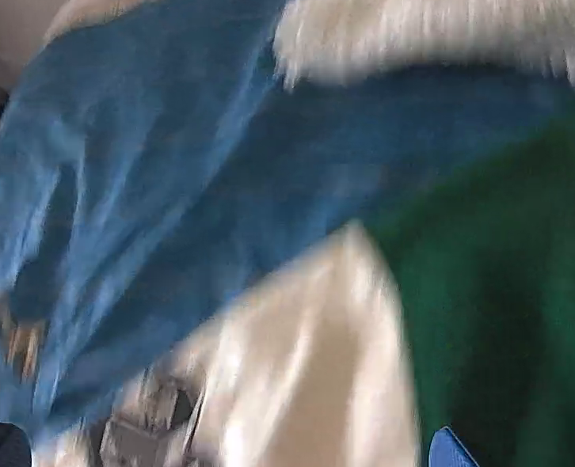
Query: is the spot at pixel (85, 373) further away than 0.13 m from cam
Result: Yes
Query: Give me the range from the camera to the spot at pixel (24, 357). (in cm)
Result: It's 33.8 cm away.
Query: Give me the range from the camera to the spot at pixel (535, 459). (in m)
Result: It's about 0.152 m away.
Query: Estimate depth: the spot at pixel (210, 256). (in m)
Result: The depth is 0.298 m.
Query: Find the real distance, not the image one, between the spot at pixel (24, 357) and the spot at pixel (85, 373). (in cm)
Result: I get 7.8 cm.
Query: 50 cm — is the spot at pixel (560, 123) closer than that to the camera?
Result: Yes
